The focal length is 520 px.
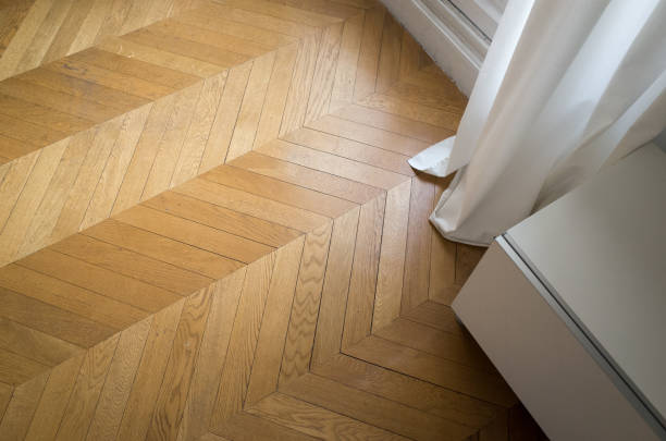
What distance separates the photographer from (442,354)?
1.36m

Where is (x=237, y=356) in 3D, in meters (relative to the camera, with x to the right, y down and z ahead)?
(-0.24, 0.35, 1.34)

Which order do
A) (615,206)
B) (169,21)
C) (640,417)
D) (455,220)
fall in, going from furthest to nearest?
(169,21), (455,220), (615,206), (640,417)

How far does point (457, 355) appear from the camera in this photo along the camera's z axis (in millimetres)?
1358

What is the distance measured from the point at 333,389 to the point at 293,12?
1.37 m

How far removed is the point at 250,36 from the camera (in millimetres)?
1892

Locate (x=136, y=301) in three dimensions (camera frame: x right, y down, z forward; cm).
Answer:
(-53, 22, 141)

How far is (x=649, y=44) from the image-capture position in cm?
91

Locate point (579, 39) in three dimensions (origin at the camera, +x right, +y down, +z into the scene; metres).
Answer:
(0.44, -0.32, 0.93)

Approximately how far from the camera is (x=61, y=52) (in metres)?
1.83

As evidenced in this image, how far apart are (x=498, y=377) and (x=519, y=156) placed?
0.56 meters

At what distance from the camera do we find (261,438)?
125 cm

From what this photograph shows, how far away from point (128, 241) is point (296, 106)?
2.24 feet

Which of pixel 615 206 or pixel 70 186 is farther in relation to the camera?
pixel 70 186

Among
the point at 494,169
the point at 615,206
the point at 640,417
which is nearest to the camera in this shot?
the point at 640,417

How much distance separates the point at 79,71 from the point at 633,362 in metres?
1.81

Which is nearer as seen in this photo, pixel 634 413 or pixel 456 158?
pixel 634 413

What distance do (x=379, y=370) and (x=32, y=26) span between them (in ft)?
5.64

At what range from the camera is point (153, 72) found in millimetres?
1800

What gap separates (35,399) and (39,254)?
40 cm

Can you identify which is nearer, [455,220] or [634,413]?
[634,413]

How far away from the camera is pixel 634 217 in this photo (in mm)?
968

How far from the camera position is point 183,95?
5.74ft
